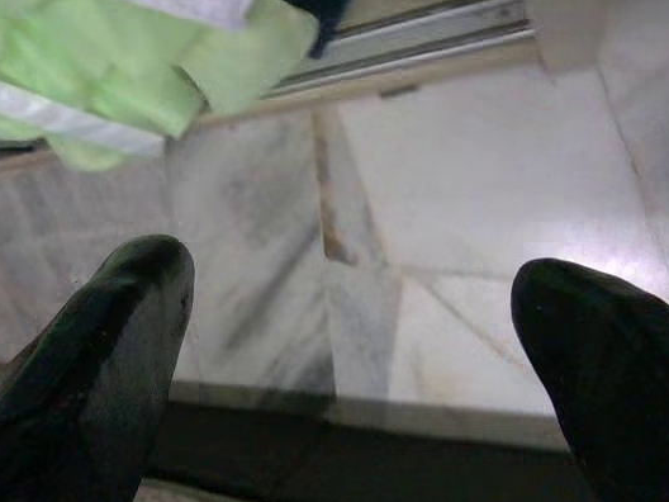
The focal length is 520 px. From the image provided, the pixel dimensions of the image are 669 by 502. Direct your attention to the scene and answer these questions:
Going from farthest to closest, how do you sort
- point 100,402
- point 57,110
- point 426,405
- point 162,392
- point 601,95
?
point 426,405, point 601,95, point 57,110, point 162,392, point 100,402

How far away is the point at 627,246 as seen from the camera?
584 mm

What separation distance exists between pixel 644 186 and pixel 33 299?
1.014m

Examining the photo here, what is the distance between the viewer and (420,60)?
567mm

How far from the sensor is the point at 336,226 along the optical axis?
2.365 ft

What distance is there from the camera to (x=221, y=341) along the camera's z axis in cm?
84.2

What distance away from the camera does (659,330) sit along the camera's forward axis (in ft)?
0.223

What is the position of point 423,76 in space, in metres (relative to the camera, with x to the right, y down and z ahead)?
(0.105, -0.205, 0.604)

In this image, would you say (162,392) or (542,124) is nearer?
(162,392)

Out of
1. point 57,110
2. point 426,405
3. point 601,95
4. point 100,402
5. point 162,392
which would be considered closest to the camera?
point 100,402

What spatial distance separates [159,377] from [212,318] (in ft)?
2.555

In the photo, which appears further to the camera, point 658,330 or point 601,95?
point 601,95

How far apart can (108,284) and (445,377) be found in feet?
2.193

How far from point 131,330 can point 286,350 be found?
0.735 meters

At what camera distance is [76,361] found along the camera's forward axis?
61 mm

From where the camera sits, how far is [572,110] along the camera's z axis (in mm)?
577

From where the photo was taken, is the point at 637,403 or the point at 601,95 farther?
the point at 601,95

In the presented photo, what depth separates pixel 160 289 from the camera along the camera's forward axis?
82mm

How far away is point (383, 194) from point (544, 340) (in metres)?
0.600

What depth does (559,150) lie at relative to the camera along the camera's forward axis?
591 mm

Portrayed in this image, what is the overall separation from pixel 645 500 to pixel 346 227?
0.650 meters

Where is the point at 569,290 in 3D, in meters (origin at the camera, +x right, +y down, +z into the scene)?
(0.038, 0.006, 0.083)

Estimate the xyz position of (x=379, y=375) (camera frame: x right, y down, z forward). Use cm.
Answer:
(6.3, 17.6, 73.4)
